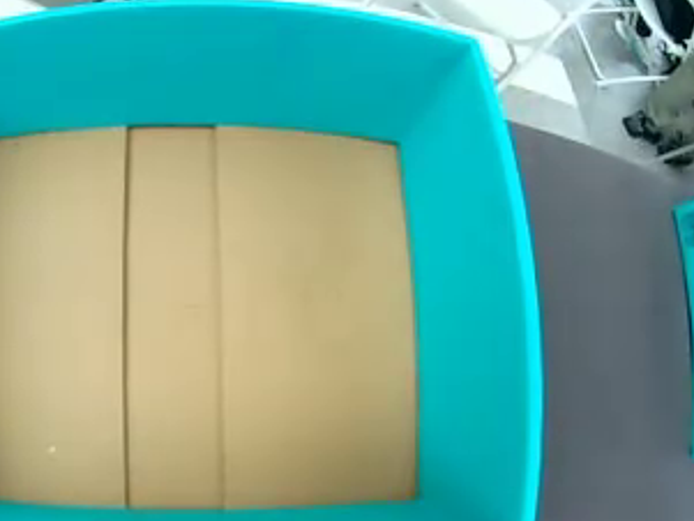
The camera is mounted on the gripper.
Prompt: So how far away from us is pixel [307, 270] in this picture?
Response: 351 millimeters

Prompt: Between pixel [337, 227] and pixel [549, 153], how much farther out is the latter?
Response: 104 millimeters

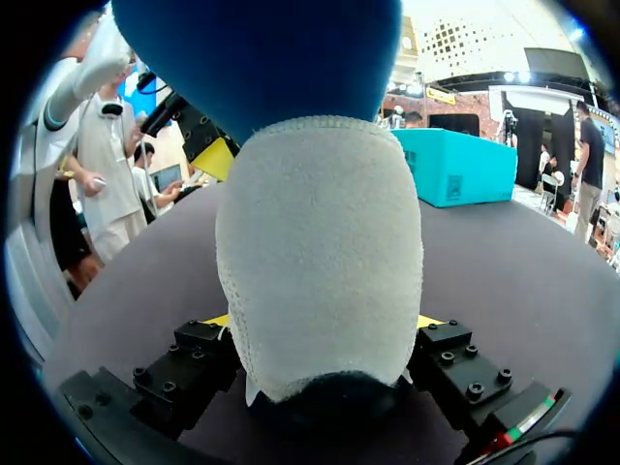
Prompt: So how far away from us is pixel [450, 112] in this picture?
Response: 4241 millimeters

Prompt: Between pixel [183, 318] and pixel [450, 118], how much farther out is the latter?
Response: 4006 millimeters

